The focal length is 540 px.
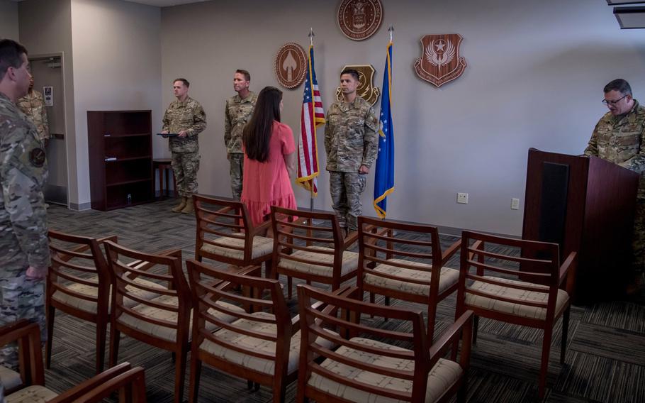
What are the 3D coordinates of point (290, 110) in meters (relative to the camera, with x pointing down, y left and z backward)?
(-1.18, 0.42, -6.97)

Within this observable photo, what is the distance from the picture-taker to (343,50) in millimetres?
6422

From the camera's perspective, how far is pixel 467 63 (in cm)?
572

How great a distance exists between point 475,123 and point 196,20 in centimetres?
422

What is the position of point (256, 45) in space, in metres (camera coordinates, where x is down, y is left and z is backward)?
(-2.05, 0.87, -7.11)

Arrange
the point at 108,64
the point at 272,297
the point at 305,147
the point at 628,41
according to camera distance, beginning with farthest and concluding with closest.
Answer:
the point at 108,64
the point at 305,147
the point at 628,41
the point at 272,297

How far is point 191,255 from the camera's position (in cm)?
505

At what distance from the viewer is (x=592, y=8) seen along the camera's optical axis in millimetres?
5082

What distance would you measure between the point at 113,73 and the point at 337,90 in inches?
124

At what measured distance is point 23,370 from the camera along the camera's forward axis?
177 centimetres

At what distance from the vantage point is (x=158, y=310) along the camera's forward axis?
2523mm

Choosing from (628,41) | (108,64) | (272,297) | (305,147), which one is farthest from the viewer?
(108,64)

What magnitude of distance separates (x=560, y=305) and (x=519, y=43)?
11.6 ft

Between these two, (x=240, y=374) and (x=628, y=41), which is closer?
(x=240, y=374)

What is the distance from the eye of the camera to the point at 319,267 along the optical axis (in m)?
3.19

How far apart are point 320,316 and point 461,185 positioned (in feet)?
14.4

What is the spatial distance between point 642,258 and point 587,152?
0.95 meters

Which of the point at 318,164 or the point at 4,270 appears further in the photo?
the point at 318,164

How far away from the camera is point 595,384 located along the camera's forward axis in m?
2.79

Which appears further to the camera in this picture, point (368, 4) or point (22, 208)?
point (368, 4)

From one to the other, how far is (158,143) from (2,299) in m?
6.17

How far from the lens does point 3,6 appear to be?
7211 mm

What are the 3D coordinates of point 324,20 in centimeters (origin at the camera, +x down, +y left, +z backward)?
(-218, -2, -652)
